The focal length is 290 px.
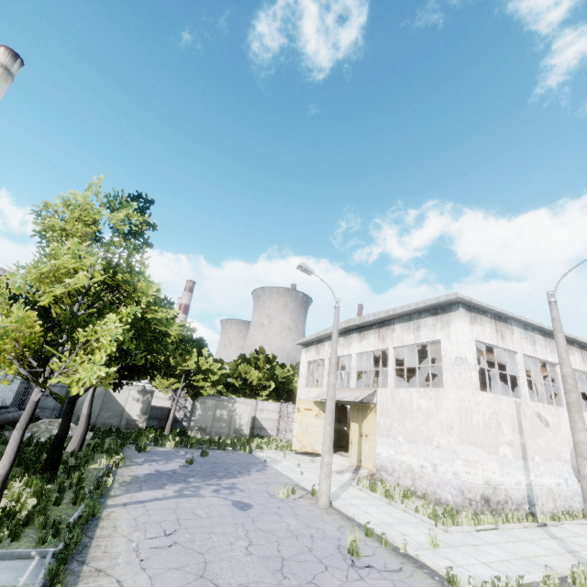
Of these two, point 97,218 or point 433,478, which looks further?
point 433,478

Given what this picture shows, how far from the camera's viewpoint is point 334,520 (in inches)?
414

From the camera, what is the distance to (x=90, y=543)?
7.06 metres

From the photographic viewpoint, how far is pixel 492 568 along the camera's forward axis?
331 inches

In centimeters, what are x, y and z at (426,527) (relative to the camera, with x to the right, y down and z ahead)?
(495, 875, 1095)

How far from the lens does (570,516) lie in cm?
1405

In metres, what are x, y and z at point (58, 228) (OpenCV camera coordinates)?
(-7.15, -1.97, 8.92)

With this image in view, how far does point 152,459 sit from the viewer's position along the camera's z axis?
53.2 feet

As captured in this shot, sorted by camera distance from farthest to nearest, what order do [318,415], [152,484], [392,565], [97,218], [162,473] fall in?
[318,415]
[162,473]
[152,484]
[97,218]
[392,565]

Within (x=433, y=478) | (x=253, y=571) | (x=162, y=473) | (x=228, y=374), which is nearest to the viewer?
(x=253, y=571)

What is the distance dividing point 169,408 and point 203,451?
1224 centimetres

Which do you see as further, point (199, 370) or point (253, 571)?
point (199, 370)

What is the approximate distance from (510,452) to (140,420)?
25423mm

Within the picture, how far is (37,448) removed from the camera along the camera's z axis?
13.9 metres

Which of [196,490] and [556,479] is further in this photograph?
[556,479]

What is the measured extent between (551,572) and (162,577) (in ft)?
34.1

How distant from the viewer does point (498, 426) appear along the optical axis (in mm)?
14445

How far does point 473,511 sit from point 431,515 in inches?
76.9

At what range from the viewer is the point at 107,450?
16.1 metres

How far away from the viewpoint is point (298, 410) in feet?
79.9

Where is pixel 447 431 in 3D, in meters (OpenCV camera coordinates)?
(7.62, 6.85, 14.56)

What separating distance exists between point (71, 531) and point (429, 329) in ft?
55.8

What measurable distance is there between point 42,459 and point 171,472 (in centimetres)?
523
